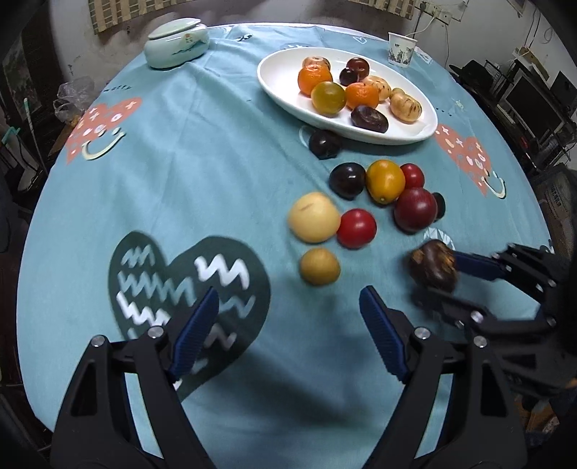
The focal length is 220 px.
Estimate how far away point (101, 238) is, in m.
0.15
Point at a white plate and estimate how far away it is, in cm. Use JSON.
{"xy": [277, 72], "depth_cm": 25.8}
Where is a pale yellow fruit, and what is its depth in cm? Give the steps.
Location: (313, 217)
Edge pixels: (298, 199), (328, 238)
Apparent size = √((328 - 298)² + (238 - 199)²) = 49 px
Actual size ≈ 3.5 cm
Depth = focal length × actual size / apparent size = 220 × 3.5 / 49 = 15.7 cm
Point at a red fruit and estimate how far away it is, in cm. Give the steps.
Location: (357, 230)
Edge pixels: (351, 248), (363, 209)
Apparent size = √((363 - 351)² + (248 - 209)²) = 41 px
Actual size ≈ 3.1 cm
Depth = focal length × actual size / apparent size = 220 × 3.1 / 41 = 16.6 cm
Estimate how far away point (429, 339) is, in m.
0.07
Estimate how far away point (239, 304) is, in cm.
14.5
